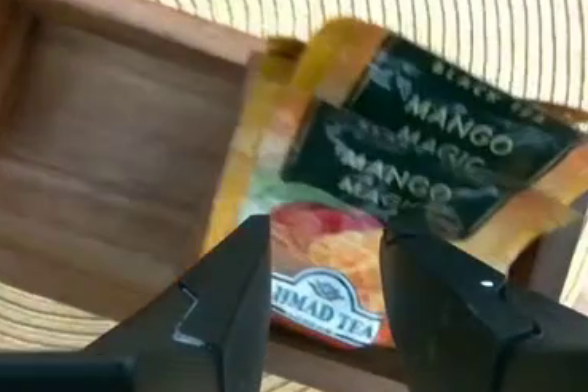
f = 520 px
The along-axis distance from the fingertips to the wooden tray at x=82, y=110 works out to 8.3 cm.
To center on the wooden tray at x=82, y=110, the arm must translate left.
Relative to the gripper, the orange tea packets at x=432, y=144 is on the right.
